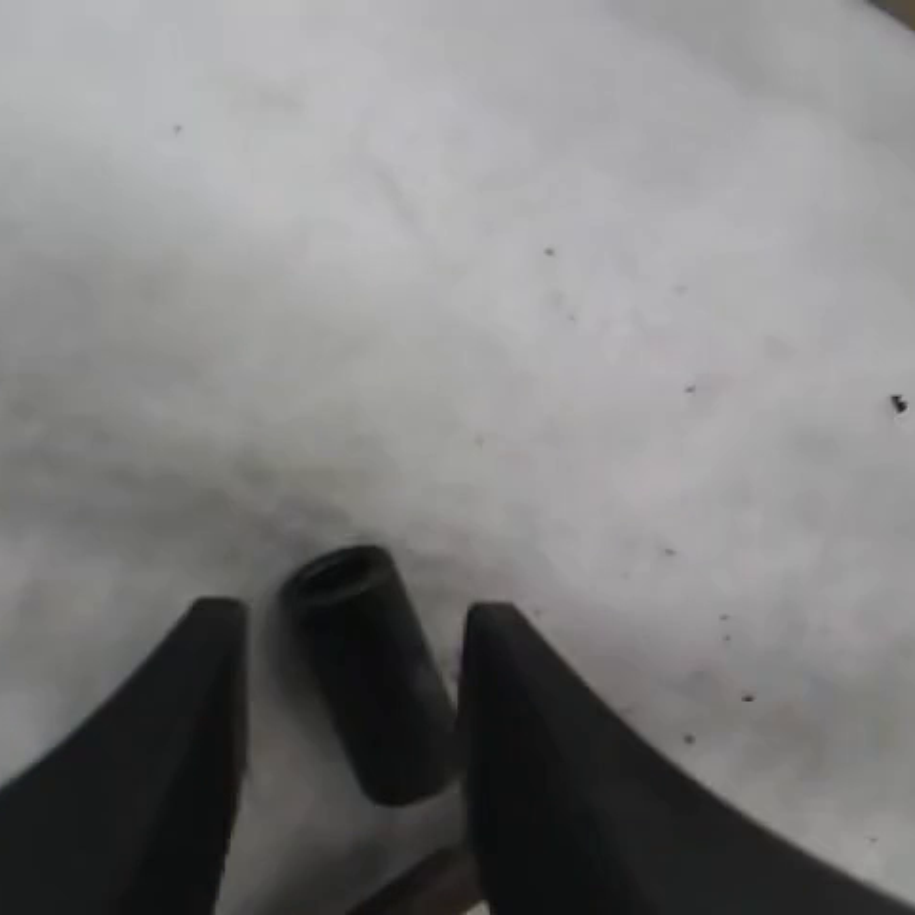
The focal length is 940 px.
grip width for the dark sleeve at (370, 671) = 1.7 centimetres
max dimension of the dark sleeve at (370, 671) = 3.7 centimetres
